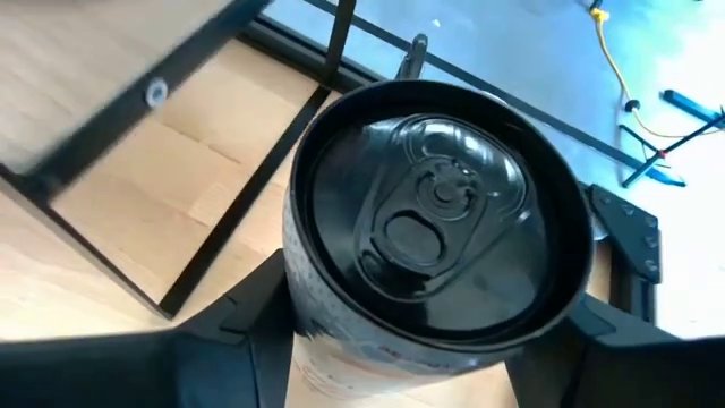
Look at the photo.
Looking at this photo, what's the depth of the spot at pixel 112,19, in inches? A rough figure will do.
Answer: 4in
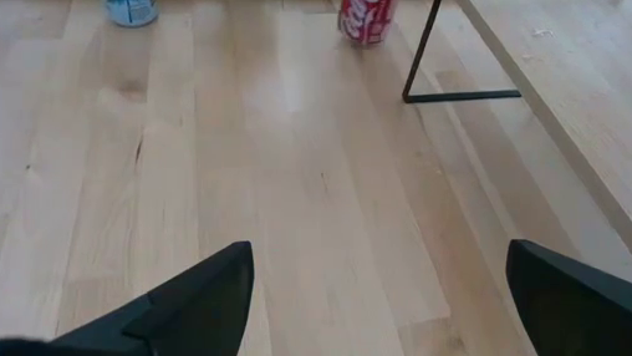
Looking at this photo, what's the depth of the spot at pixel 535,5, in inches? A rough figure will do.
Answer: 13in
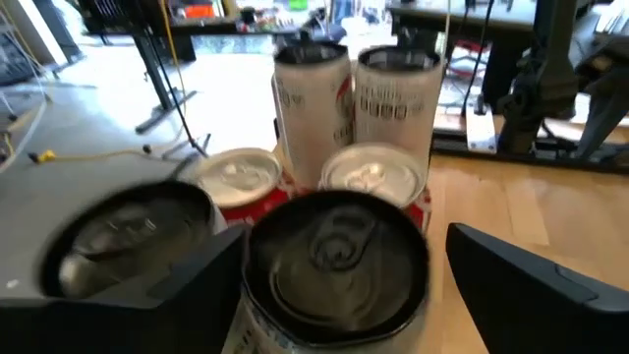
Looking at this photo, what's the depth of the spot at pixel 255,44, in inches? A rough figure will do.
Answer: 139in
